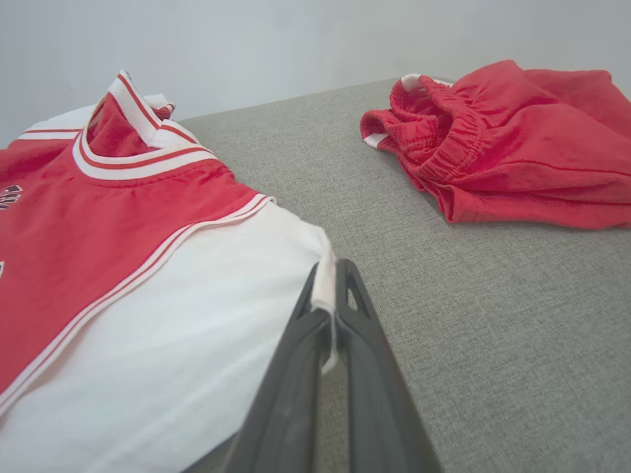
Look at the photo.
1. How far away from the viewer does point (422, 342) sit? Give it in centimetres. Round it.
13
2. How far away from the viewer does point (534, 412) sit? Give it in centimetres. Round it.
11
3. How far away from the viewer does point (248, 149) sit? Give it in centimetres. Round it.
27
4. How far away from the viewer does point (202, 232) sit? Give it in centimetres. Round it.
18
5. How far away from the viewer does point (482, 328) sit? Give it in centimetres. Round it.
13
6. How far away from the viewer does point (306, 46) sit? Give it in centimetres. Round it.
54
